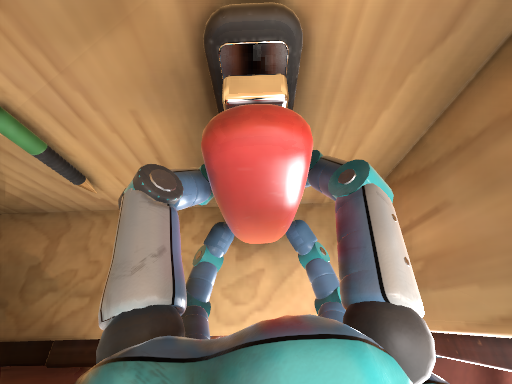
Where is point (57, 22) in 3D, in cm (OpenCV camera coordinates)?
(-7.3, -6.2, 7.9)

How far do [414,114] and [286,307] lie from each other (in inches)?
6.01

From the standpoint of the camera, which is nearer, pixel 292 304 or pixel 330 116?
pixel 330 116

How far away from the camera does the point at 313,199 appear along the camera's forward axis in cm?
20.1

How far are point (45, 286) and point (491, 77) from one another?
1.030 feet

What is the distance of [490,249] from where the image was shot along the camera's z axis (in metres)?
0.10

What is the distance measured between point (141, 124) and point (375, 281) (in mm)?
130

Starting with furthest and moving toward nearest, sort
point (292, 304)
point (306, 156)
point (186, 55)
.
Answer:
1. point (292, 304)
2. point (186, 55)
3. point (306, 156)

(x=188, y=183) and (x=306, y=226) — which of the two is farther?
(x=306, y=226)

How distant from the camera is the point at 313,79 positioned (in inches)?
3.93

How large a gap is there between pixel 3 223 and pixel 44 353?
0.13 metres

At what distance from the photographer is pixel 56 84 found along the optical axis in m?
0.10

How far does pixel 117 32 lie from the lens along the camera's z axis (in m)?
0.08

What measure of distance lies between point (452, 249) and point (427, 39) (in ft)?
0.34

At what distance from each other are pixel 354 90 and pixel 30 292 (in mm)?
274

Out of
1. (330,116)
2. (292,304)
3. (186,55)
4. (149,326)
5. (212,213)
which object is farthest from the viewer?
(212,213)

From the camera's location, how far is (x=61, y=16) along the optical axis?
7.7cm

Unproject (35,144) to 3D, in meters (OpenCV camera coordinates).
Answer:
(-0.125, -0.027, 0.122)

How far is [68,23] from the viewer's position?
0.08 m

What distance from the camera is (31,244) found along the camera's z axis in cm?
19.4

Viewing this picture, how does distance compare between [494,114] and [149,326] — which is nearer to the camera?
[149,326]

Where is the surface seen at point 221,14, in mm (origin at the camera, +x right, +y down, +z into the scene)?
(-12, -60, 72)

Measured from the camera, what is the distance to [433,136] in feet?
0.41
